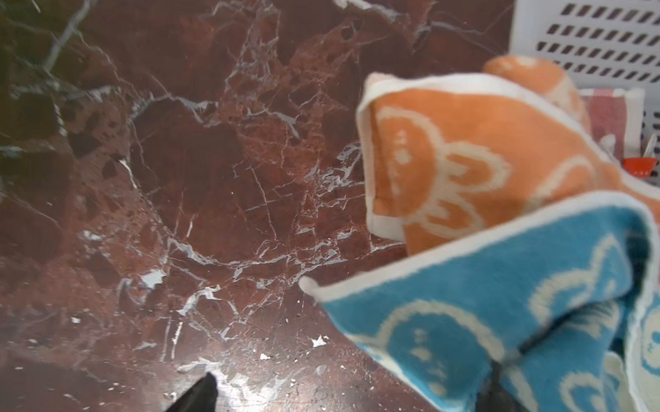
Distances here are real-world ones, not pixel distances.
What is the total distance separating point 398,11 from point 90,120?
0.29 metres

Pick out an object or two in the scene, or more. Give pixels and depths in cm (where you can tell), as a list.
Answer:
- blue towel (474, 323)
- orange towel (474, 155): 10.7 cm

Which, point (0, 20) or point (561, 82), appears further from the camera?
point (0, 20)

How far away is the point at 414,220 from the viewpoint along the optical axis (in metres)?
0.12

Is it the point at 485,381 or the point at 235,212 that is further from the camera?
the point at 235,212

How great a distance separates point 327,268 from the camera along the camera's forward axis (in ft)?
0.83

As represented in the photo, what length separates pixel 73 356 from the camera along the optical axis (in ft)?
0.85

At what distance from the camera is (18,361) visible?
0.26 m

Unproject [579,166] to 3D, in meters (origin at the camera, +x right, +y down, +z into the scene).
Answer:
(0.094, -0.014, 0.105)

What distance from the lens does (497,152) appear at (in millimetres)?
104

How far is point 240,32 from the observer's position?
275 mm

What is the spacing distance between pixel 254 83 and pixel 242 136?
0.05 meters

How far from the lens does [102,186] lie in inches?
10.66

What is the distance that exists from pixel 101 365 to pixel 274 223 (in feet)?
0.64

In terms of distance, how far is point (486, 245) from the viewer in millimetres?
98

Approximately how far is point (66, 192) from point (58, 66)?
109 millimetres

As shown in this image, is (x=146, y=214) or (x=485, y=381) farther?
(x=146, y=214)

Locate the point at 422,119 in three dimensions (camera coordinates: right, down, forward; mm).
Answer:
(37, -32, 115)
